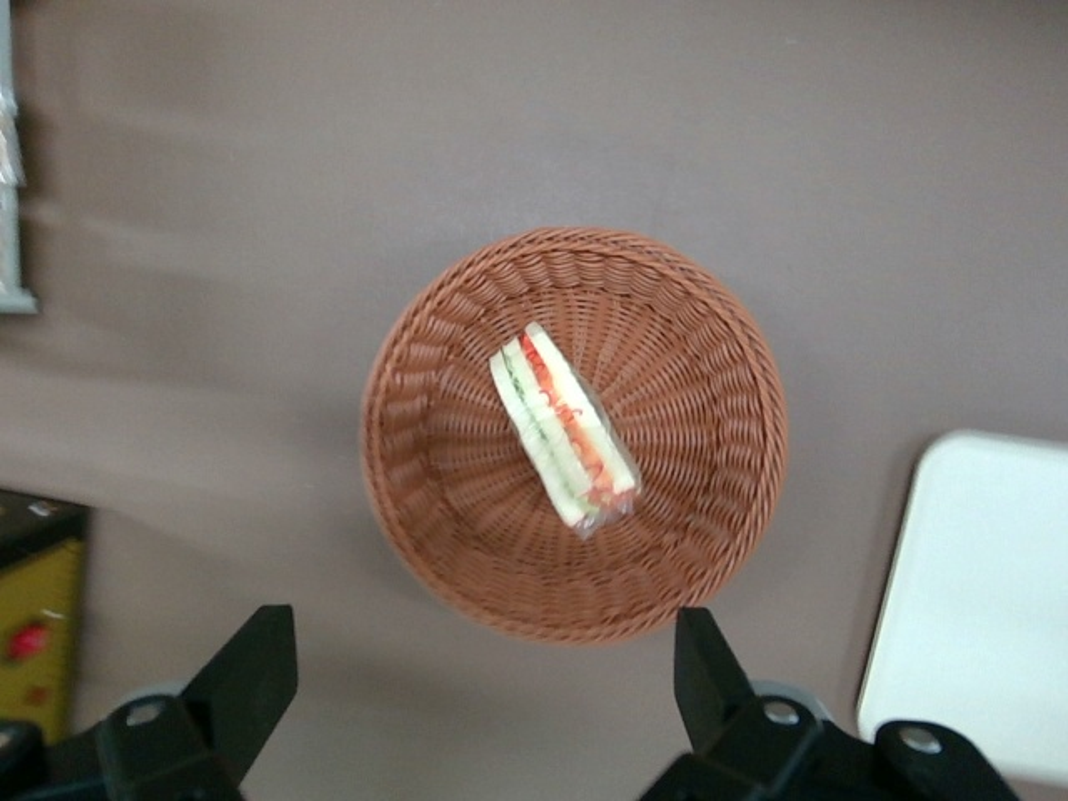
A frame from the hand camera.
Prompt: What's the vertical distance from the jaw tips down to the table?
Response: The drop is 341 millimetres.

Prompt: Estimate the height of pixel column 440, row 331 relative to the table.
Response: It's 36 millimetres up.

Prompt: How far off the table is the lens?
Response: It's 496 millimetres up.

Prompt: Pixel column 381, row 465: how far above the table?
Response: Its height is 53 millimetres.

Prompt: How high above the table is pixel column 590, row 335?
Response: Its height is 20 millimetres.

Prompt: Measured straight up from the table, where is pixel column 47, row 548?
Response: Its height is 49 millimetres.

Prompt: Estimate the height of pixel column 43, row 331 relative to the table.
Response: It's 0 millimetres up.

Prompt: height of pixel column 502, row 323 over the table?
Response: Its height is 15 millimetres.

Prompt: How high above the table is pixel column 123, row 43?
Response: Its height is 0 millimetres.

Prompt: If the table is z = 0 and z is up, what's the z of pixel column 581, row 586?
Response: It's 22 millimetres up.

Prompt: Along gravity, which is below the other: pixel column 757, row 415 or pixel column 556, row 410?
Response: Pixel column 757, row 415 is lower.

